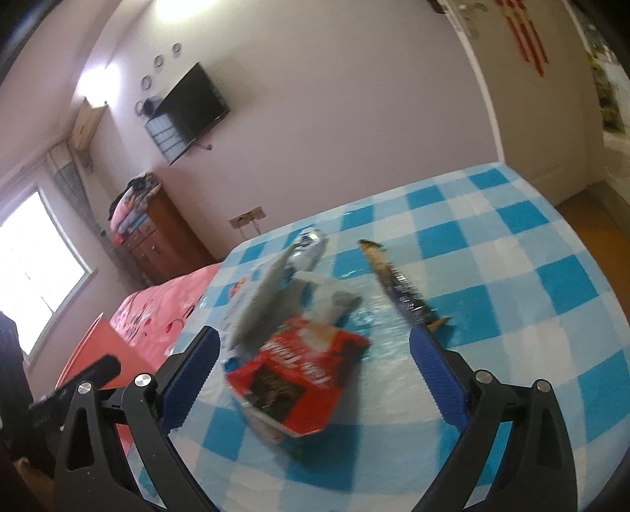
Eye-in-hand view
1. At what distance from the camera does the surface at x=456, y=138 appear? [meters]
1.04 metres
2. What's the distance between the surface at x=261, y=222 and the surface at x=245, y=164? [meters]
0.47 metres
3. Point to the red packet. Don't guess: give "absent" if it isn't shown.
x=303, y=378
